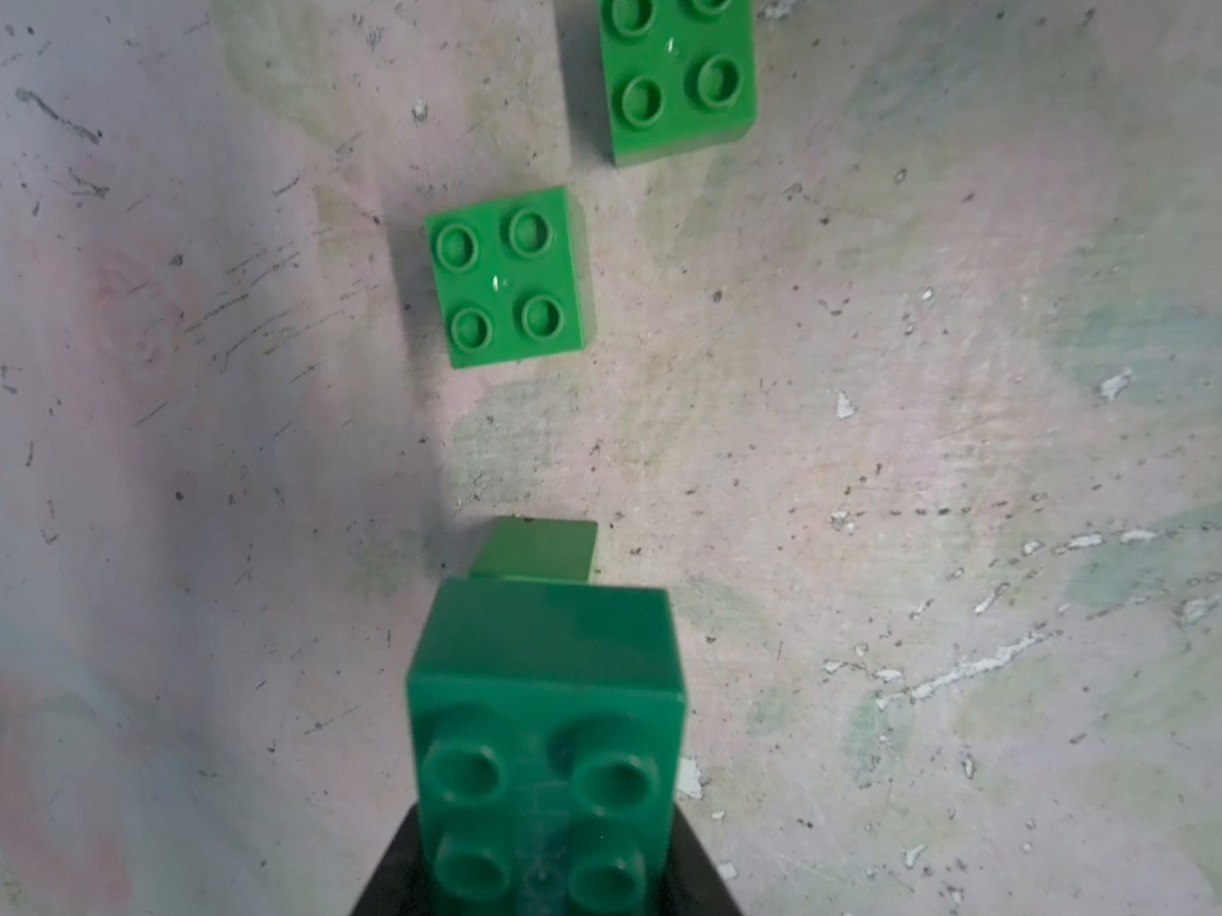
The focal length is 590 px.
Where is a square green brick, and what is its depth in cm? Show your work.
Location: (674, 11)
Opposite edges: (603, 61), (753, 44)
Size in pixels = √((753 - 603)² + (61 - 44)²) = 151 px
True size ≈ 3.1 cm
Distance = focal length × true size / size in pixels = 590 × 3.1 / 151 = 12.1 cm
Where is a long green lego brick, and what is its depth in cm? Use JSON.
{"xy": [546, 671], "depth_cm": 6.7}
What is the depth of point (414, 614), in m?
0.199
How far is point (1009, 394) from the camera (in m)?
0.148
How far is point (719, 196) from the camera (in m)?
0.146
